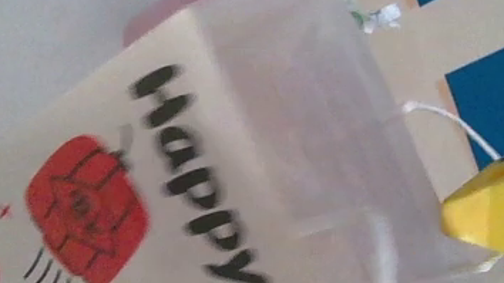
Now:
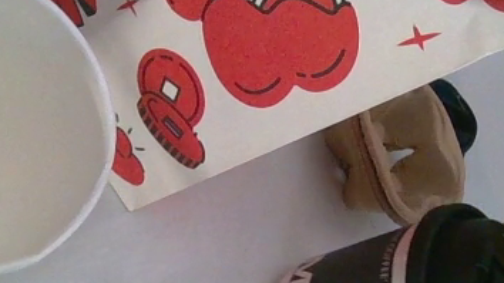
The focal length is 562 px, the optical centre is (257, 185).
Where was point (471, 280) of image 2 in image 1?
out of view
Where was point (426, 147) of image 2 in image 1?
out of view
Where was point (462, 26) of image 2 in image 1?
out of view
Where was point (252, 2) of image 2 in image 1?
out of view
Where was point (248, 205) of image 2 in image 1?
out of view
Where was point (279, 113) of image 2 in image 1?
out of view
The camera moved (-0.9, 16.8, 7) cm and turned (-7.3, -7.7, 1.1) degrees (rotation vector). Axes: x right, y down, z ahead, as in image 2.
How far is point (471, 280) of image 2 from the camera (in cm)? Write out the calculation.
In image 1: out of view, so can't triangulate
Estimated depth ~ 22.4 cm
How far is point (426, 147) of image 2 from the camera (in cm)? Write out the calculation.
In image 1: out of view, so can't triangulate
Estimated depth ~ 41.0 cm
